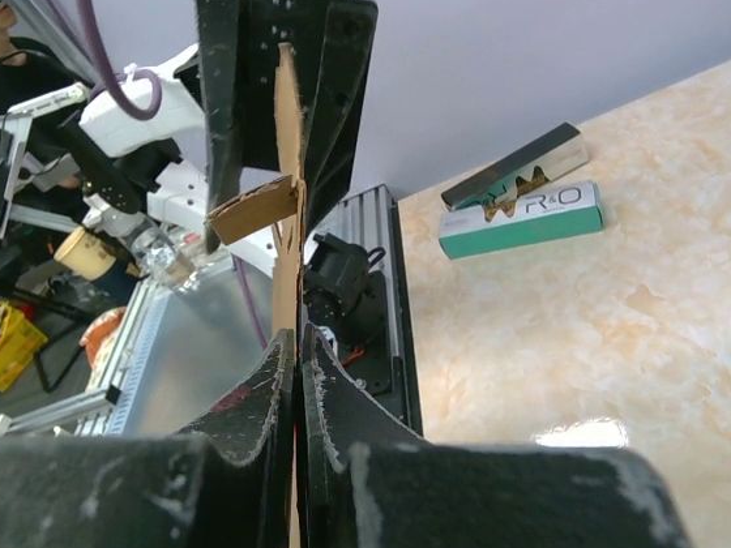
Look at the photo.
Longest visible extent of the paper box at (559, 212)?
About 183 millimeters.
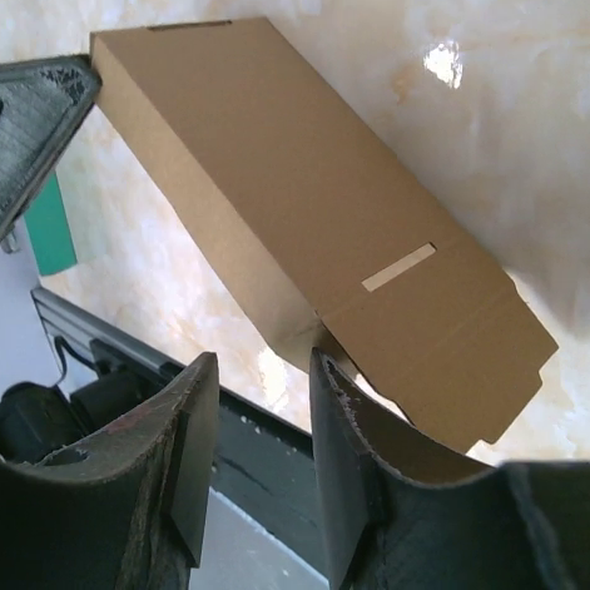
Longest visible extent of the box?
About 185 millimeters.
